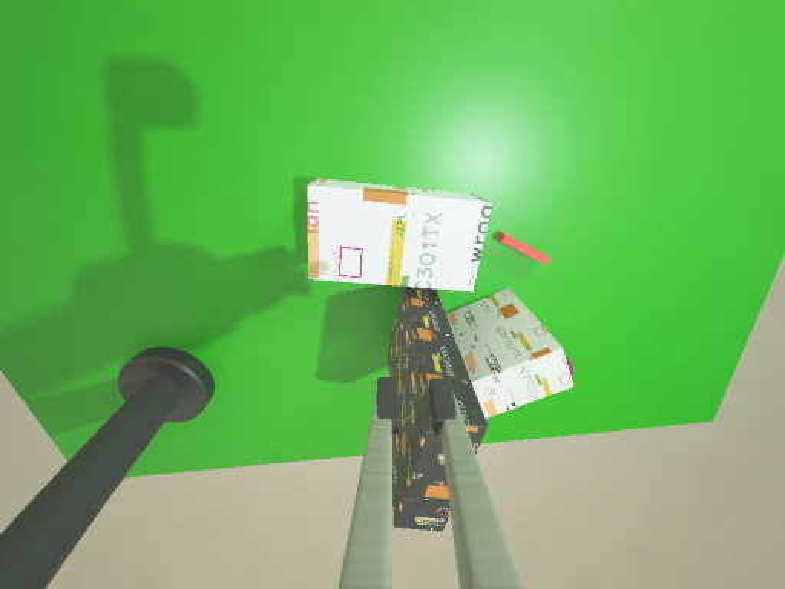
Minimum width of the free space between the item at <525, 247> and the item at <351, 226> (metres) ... 0.026
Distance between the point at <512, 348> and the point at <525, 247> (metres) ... 0.097
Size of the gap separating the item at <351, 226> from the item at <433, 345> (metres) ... 0.012
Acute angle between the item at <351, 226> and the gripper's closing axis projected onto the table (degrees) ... 5
